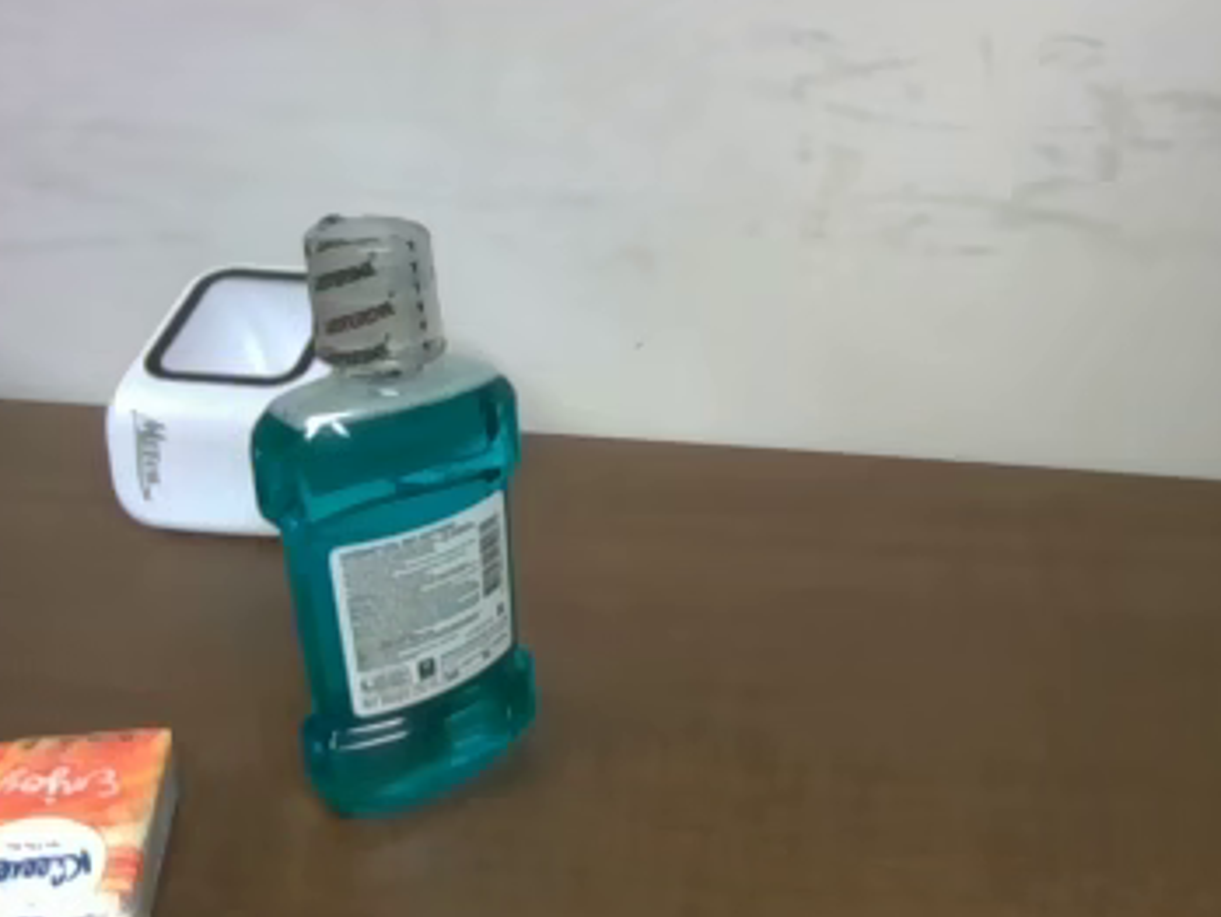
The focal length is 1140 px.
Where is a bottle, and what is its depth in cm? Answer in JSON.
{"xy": [386, 446], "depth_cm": 30.5}
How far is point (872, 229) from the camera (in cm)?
58.3
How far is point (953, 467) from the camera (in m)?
0.628
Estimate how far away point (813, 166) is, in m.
0.569
